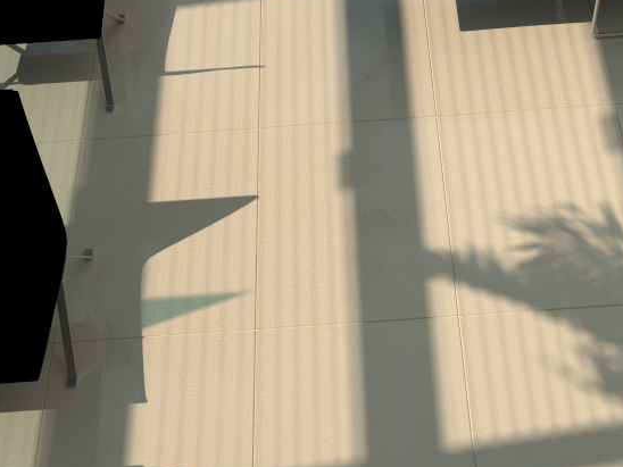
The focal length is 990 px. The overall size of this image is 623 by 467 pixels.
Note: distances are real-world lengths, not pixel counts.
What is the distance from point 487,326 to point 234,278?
1.07 metres

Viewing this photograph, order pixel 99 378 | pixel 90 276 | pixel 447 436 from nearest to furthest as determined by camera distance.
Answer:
pixel 447 436, pixel 99 378, pixel 90 276

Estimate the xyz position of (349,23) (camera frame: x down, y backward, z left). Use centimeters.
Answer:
(-102, -518, -20)

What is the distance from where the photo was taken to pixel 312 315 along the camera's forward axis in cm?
404

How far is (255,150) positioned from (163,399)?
134cm

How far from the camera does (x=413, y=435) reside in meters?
3.63

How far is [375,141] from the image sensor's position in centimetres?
464

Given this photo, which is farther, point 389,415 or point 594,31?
point 594,31

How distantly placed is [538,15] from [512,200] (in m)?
1.22

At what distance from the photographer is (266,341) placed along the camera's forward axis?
398 centimetres

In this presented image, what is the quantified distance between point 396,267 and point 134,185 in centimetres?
127

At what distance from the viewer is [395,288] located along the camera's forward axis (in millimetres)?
4089

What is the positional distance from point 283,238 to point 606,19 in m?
2.02

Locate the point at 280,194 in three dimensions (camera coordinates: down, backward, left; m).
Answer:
(-0.16, -4.49, 0.13)

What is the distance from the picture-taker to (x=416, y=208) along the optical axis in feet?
14.3

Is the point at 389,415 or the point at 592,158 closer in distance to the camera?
the point at 389,415

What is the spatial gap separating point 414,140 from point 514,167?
478mm

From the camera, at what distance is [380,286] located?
4.10 m

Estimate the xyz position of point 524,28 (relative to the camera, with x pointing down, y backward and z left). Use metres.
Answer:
(-0.99, -5.04, -1.05)

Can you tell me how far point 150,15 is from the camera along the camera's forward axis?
17.6 ft

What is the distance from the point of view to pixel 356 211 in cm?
438

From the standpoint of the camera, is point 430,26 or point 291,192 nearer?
point 291,192

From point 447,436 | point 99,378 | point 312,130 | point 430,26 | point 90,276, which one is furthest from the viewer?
point 430,26
